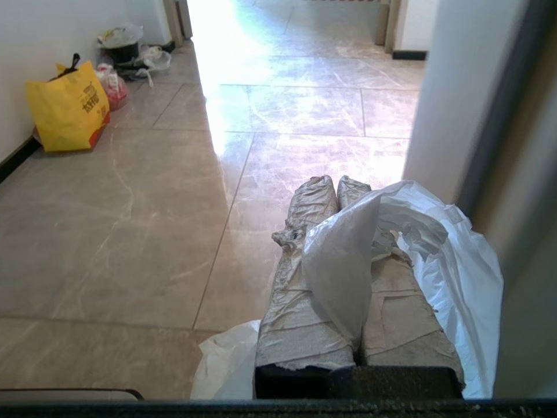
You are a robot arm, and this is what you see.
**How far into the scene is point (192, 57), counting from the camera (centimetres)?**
I'd say 203 cm.

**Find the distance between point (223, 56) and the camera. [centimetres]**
Roughly 203 cm from the viewpoint.

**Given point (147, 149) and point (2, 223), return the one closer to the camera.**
Point (2, 223), it seems.

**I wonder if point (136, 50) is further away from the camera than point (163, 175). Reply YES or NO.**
YES.

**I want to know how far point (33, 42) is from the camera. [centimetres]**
138 cm from the camera.

